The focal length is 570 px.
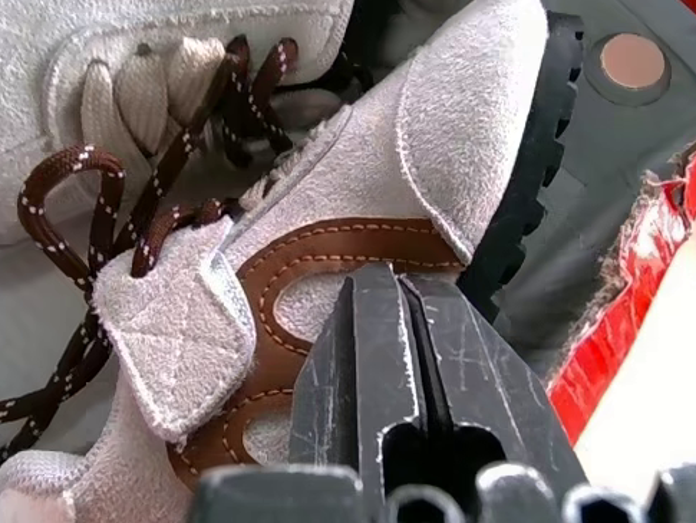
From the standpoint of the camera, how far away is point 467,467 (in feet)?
0.209

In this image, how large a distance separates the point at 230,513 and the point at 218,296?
0.192ft

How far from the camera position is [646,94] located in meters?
0.155

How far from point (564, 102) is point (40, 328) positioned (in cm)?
15.3

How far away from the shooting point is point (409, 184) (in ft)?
0.343

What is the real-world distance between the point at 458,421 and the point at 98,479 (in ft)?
0.236

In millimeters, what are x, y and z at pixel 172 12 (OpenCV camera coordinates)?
(-39, -56, 127)

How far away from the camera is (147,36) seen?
0.126 meters

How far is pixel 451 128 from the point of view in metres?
0.104

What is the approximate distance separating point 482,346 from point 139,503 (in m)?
0.070

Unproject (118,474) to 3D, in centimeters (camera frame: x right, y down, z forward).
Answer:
(-4.1, 3.8, 10.1)

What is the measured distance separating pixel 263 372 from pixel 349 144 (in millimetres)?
45

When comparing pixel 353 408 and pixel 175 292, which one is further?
pixel 175 292

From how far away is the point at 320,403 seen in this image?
0.224ft

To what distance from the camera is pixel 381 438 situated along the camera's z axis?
0.198ft

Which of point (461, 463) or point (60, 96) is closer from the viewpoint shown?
point (461, 463)

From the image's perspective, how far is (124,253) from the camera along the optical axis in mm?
115

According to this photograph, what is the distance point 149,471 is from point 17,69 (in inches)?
3.20

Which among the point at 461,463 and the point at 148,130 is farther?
the point at 148,130

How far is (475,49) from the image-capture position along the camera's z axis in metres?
0.112

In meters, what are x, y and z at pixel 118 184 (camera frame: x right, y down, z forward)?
(-0.047, -0.016, 0.117)
